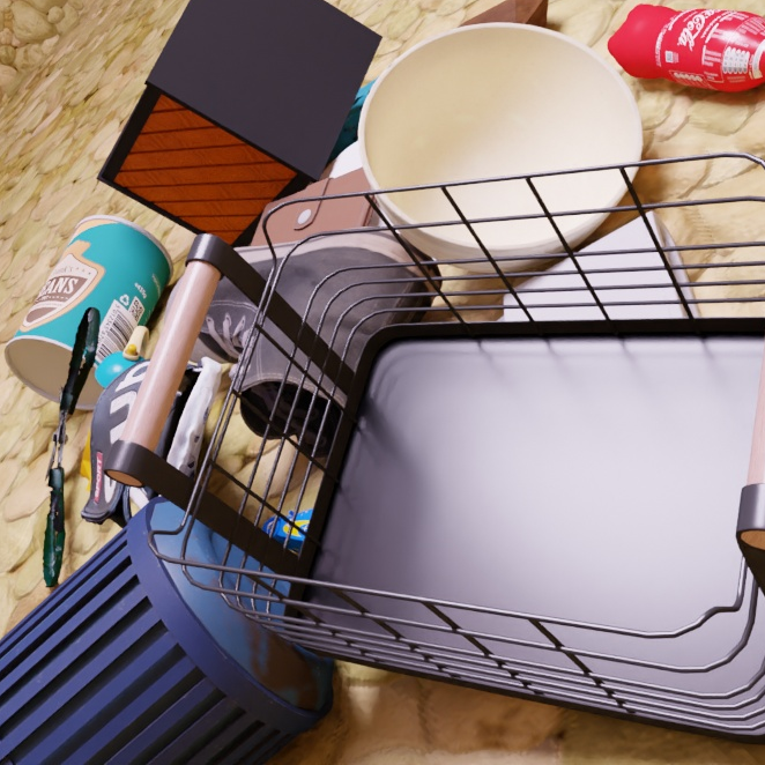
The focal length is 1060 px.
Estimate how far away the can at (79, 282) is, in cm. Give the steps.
Edges: (139, 225), (40, 395)
Actual span across the view ≈ 17.5 cm
Apparent span = √((139 - 40)² + (395 - 225)²) = 197 px
Distance = focal length × actual span / apparent span = 1060 × 17.5 / 197 = 94.2 cm
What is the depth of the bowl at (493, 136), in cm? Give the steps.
Edges: (358, 142), (642, 142)
Actual span across the view ≈ 16.1 cm
Apparent span = 642 - 358 = 284 px
Distance = focal length × actual span / apparent span = 1060 × 16.1 / 284 = 60.1 cm
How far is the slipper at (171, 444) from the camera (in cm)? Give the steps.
Edges: (149, 360), (101, 523)
Actual span across the view ≈ 10.4 cm
Apparent span = √((149 - 101)² + (523 - 360)²) = 170 px
Distance = focal length × actual span / apparent span = 1060 × 10.4 / 170 = 64.8 cm
